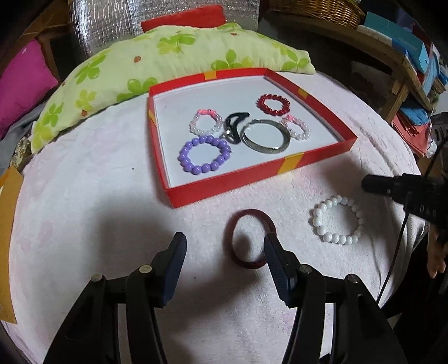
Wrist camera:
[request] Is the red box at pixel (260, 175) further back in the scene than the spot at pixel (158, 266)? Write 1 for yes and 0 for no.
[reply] 1
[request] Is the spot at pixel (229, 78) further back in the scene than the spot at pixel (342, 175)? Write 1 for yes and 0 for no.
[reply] 1
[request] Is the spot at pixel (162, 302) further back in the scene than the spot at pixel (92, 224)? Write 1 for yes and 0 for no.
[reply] 0
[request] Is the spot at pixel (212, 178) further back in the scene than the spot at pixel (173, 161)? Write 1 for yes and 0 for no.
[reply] 0
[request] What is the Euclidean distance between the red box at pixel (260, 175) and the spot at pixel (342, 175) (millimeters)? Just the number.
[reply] 121
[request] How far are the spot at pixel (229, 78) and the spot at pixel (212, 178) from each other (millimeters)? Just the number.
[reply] 289
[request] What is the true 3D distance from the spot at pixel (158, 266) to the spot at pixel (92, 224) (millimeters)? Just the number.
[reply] 134
